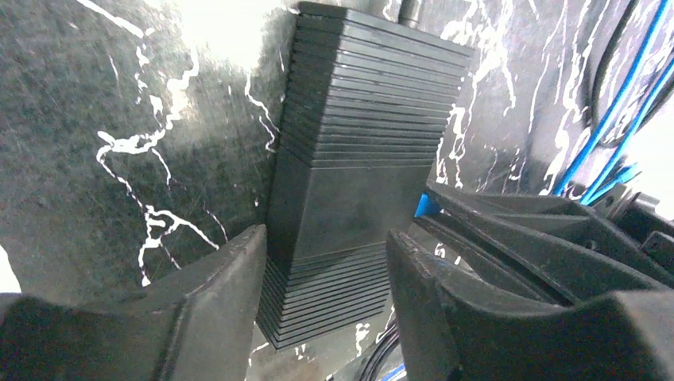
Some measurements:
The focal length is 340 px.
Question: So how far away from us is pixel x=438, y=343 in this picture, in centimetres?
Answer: That's 7.9 cm.

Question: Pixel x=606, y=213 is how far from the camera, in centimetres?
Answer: About 17.0 cm from the camera.

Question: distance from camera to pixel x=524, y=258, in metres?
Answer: It's 0.145 m away.

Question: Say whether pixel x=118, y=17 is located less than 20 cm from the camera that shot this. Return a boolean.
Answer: True

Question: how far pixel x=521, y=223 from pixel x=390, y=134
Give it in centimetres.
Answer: approx 8.4 cm

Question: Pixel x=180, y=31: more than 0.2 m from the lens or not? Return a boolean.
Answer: False

